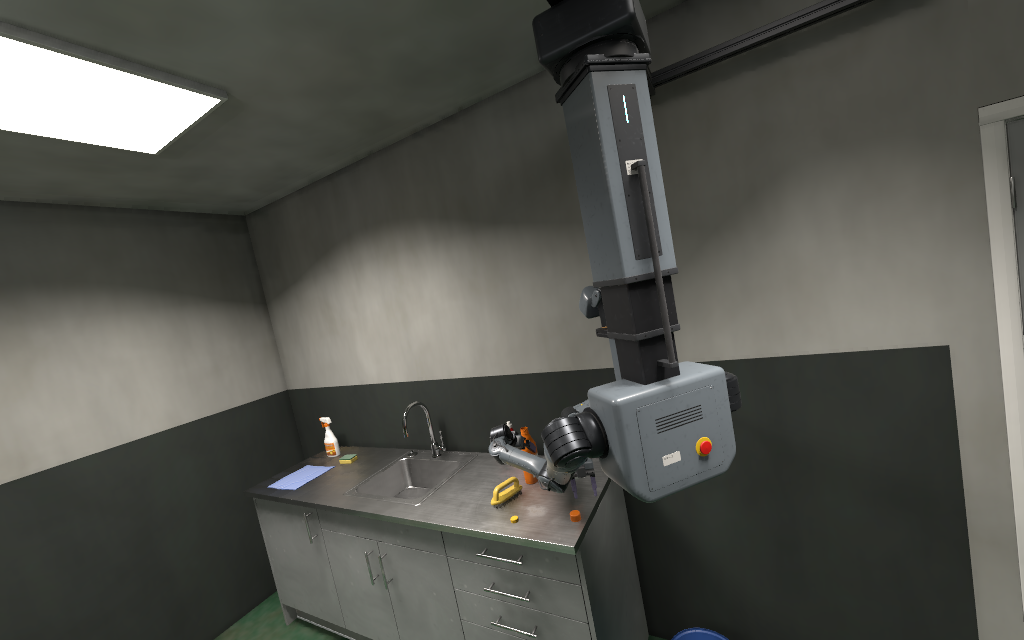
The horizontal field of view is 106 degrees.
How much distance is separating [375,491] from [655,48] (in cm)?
247.1

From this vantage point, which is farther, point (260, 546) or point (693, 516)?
point (260, 546)

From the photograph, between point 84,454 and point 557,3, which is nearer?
point 557,3

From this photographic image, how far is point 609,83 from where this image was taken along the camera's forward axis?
2.884ft

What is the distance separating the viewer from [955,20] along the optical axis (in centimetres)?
113.7

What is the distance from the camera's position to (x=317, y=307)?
270.9cm

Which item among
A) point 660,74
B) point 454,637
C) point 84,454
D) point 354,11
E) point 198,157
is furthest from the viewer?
point 84,454

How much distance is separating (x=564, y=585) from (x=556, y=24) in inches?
66.75

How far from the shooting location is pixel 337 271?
8.377 feet

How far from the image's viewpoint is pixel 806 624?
1.584m

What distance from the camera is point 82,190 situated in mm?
2006

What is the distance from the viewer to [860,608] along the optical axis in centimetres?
148.7

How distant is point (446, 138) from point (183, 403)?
7.574 feet

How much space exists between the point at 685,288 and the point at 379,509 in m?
1.669

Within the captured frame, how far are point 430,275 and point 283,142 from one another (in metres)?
0.946

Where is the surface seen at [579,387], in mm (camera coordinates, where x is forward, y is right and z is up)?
(1880, 324, -324)

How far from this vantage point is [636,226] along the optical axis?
90.6cm

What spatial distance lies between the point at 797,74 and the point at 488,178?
124.4cm

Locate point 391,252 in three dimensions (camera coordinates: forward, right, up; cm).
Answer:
(230.6, -70.9, 39.7)

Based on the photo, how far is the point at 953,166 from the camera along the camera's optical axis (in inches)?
46.73

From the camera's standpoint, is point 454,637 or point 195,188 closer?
point 454,637

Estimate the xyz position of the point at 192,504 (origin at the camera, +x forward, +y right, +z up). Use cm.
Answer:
(243.9, -198.8, -114.8)

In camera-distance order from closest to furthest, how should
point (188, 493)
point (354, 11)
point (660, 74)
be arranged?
point (354, 11)
point (660, 74)
point (188, 493)
